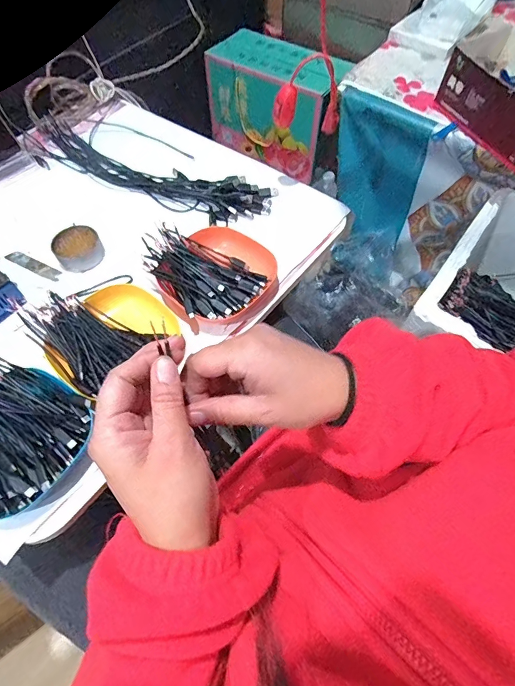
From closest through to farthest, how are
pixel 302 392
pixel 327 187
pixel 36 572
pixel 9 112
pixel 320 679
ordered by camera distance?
pixel 320 679 < pixel 302 392 < pixel 36 572 < pixel 9 112 < pixel 327 187

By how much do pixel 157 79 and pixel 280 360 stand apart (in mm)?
964

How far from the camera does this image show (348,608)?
0.723ft

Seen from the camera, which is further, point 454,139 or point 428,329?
point 454,139

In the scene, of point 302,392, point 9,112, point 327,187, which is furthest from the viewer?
point 327,187

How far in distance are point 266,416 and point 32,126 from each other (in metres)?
0.717

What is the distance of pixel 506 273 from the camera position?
785mm

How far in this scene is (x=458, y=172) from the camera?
70.7cm

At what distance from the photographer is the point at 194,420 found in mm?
275

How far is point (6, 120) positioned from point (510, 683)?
2.860 feet

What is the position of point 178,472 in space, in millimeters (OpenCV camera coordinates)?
(-46, 75, 226)

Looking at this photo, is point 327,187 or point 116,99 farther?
point 327,187

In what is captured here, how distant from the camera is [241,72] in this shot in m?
0.893

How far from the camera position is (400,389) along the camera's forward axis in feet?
0.872

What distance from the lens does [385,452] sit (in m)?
0.265

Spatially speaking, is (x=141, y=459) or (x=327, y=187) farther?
(x=327, y=187)

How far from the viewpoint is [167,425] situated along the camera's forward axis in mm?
235

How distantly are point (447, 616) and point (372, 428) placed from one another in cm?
10.8

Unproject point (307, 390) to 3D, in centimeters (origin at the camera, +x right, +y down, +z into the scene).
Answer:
(3.4, 3.2, 26.2)

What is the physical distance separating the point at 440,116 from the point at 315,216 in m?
0.311

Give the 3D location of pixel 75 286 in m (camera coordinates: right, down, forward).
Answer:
(-0.245, -0.076, 0.526)

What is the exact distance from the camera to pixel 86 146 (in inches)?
26.28

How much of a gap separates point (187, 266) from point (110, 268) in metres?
0.129
